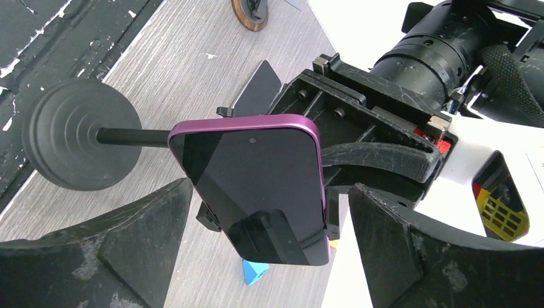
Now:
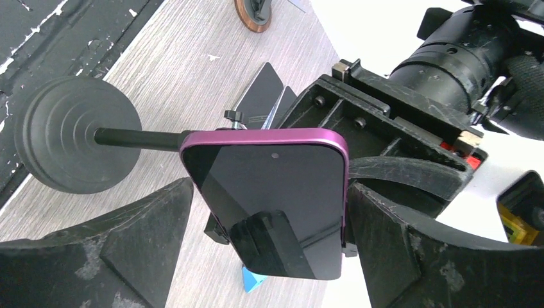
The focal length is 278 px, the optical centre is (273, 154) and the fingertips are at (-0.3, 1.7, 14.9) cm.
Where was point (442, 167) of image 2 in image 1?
[411, 149]
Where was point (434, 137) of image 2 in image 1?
[410, 124]
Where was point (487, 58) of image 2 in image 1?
[463, 48]
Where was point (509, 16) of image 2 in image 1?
[485, 7]
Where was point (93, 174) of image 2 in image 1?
[96, 171]
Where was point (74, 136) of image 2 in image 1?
[77, 136]
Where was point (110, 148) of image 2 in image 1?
[111, 147]
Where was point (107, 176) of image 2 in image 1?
[109, 174]
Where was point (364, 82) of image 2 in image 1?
[343, 75]
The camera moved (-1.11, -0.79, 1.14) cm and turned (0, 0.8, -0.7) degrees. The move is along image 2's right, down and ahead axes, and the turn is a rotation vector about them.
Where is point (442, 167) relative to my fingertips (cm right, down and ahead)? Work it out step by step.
Match in image 1: (411, 149)
Lens distortion: small
With the camera's turn undone = (411, 149) rotated by (0, -0.8, 0.7) degrees = (406, 151)
Shift in x = 406 - 442 = -36 px
Pixels from centre = 406 - 273 = 133 px
Depth = (focal length * move right - pixels from centre * move ahead) / shift = (278 * (-1.11) - 133 * 1.14) / (-36) = (-308.58 - 151.62) / (-36) = -460.2 / (-36) = 12.8 cm
Right of the camera = (x - centre x) * depth / focal length = (442 - 273) * 12.8 / 278 = 7.8 cm
Down from the camera = (y - centre y) * depth / focal length = (167 - 154) * 12.8 / 278 = 0.6 cm
Offset = (right, down, depth) - fingertips = (7.8, 0.6, 12.8) - (-0.3, 1.7, 14.9) = (8.1, -1.1, -2.1) cm
Between the fingers? no
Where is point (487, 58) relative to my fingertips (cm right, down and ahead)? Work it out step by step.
Match in image 1: (463, 48)
Lens distortion: small
With the camera's turn undone = (463, 48) rotated by (0, -0.8, 0.7) degrees = (459, 51)
Shift in x = 459 - 487 = -28 px
Pixels from centre = 459 - 273 = 186 px
Depth = (focal length * move right - pixels from centre * move ahead) / shift = (278 * (-1.11) - 186 * 1.14) / (-28) = (-308.58 - 212.04) / (-28) = -520.62 / (-28) = 18.6 cm
Right of the camera ~ 14.5 cm
Down from the camera ~ -6.5 cm
Offset = (right, down, depth) - fingertips = (14.5, -6.5, 18.6) - (-0.3, 1.7, 14.9) = (14.8, -8.2, 3.7) cm
Between the fingers? no
